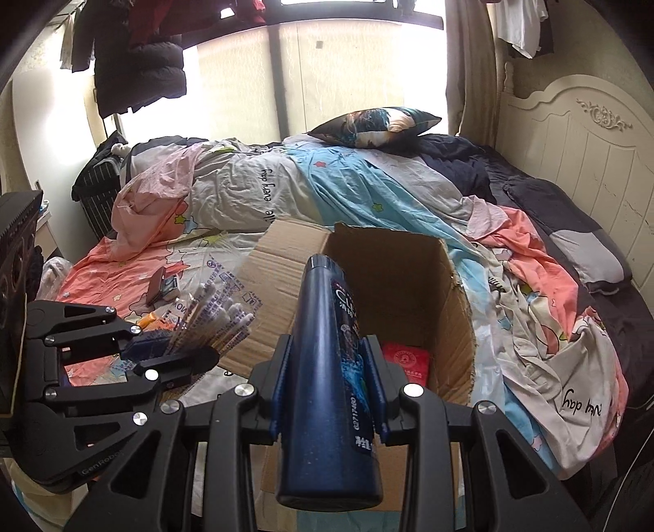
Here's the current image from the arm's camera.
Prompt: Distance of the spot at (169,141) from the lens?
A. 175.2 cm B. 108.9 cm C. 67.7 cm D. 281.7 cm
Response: C

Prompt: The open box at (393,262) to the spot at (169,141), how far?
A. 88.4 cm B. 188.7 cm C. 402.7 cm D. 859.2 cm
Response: A

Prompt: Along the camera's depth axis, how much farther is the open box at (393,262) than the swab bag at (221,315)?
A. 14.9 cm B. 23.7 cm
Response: B

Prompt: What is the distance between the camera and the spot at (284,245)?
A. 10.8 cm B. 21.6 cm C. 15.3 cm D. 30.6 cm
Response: D

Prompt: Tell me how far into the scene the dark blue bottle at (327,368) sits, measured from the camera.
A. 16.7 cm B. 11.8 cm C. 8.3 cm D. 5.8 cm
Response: C

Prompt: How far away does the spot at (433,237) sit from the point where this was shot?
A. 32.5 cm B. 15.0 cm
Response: A

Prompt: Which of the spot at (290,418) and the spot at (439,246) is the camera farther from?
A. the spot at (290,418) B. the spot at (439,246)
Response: B

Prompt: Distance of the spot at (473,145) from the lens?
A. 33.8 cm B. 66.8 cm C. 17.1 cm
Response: B

